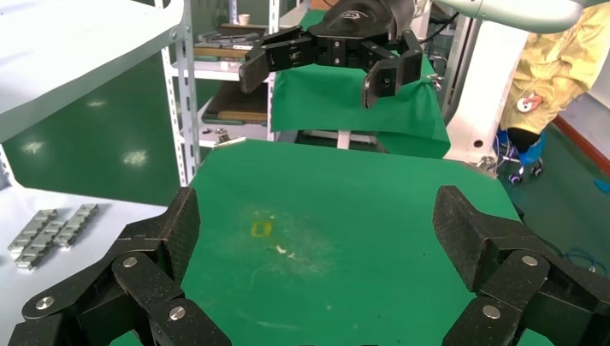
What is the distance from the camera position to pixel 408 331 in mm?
455

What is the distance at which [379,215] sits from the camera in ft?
2.08

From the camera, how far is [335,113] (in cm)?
130.6

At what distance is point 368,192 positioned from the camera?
687mm

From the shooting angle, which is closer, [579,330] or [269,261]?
[579,330]

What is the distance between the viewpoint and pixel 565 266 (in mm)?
106

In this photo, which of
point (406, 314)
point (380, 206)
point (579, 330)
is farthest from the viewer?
point (380, 206)

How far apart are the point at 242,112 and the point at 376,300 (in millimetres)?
1452

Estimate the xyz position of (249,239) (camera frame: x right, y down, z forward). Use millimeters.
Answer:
(-85, 100, 561)

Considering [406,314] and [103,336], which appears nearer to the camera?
[103,336]

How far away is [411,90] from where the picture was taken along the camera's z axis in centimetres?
125.9

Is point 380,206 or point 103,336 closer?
point 103,336

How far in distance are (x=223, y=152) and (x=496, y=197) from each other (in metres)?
0.54

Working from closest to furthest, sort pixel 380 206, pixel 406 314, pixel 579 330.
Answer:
pixel 579 330 < pixel 406 314 < pixel 380 206

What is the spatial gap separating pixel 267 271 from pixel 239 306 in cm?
6.6

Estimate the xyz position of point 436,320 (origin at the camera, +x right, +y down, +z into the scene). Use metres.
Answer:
(0.165, 0.185, 0.472)

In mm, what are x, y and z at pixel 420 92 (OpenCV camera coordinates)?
(383, -267, 1257)

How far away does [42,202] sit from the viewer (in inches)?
29.10

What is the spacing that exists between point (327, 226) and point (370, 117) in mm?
784

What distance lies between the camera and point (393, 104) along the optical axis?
128.4 centimetres

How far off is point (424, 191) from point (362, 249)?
0.21m

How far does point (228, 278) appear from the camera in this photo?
1.629ft

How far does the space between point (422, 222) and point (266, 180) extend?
0.28 m
